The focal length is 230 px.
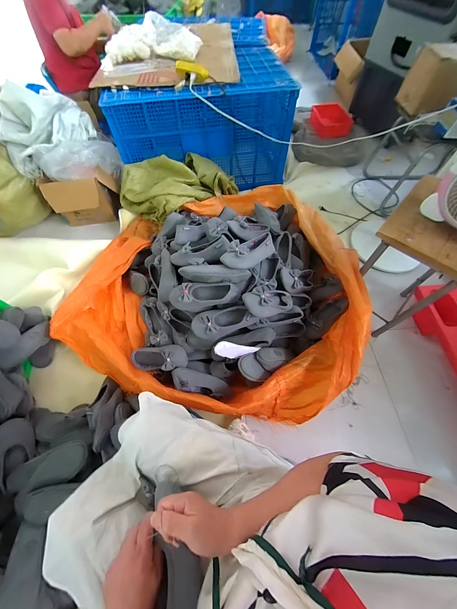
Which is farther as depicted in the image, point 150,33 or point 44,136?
point 150,33

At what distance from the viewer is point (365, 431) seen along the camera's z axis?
880 millimetres

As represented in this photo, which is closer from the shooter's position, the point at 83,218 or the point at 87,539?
the point at 87,539

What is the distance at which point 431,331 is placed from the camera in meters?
0.977

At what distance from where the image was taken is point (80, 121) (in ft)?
3.786

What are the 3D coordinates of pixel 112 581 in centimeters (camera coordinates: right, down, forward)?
(-17.3, 41.5, 33.8)

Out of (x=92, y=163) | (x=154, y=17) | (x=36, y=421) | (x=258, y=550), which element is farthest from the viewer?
(x=154, y=17)

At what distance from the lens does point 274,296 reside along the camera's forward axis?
844 mm

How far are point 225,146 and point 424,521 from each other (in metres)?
1.621

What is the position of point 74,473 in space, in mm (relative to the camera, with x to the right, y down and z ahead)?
(-490, 539, 720)

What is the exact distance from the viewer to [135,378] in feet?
2.571

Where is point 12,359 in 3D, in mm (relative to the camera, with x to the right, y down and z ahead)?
(-822, 211, 861)

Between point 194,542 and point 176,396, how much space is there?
43.5cm

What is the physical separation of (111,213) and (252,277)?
1058 millimetres

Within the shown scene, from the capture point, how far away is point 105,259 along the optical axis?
113.1 centimetres

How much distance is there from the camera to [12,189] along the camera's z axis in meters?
1.178

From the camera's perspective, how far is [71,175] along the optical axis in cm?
114.1

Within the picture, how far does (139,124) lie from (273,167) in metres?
0.847

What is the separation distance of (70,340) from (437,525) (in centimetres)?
109.9

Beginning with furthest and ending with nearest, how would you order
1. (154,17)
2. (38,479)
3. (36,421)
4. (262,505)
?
(154,17) > (36,421) > (38,479) > (262,505)

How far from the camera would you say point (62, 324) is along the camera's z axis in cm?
91.7

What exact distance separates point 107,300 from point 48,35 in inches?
60.47

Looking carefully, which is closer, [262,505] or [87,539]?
[262,505]
